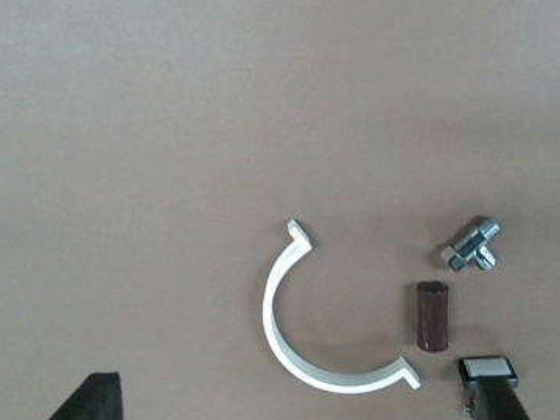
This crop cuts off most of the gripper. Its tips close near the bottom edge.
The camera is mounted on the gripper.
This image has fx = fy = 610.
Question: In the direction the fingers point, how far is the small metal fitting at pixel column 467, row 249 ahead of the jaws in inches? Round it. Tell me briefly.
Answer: About 15 inches.

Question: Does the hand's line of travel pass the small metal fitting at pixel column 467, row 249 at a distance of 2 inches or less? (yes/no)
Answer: No

